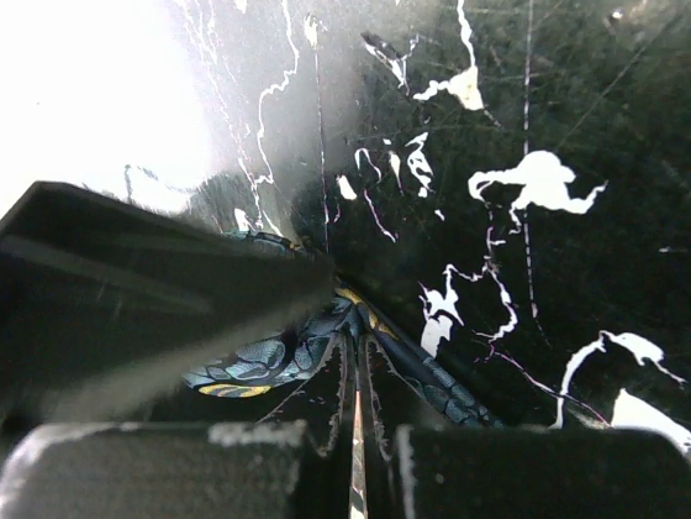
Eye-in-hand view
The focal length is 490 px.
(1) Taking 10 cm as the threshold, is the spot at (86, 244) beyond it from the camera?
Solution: Yes
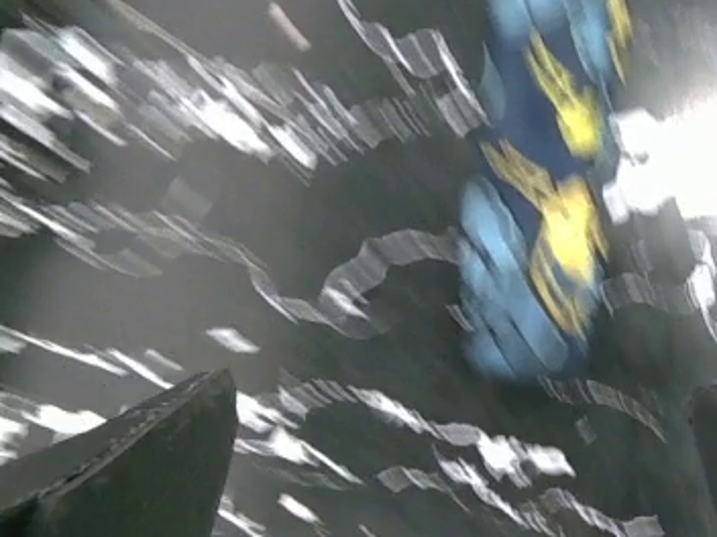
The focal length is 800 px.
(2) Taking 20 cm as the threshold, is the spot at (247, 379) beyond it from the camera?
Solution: Yes
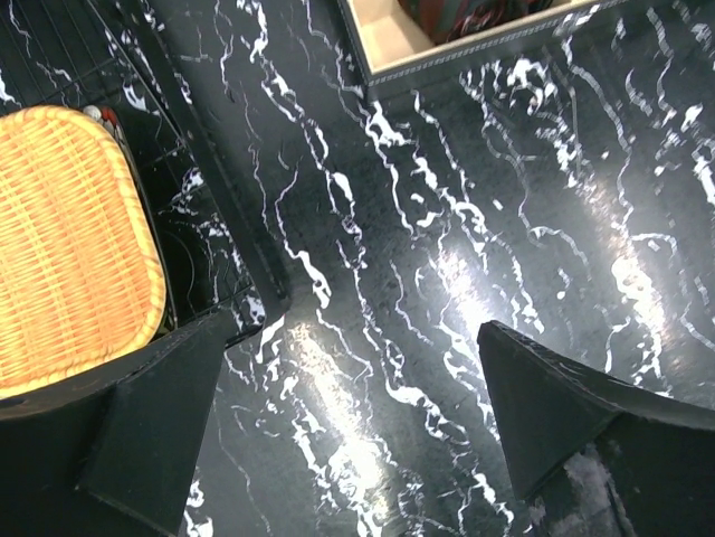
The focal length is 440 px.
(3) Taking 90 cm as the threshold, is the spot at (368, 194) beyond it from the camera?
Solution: No
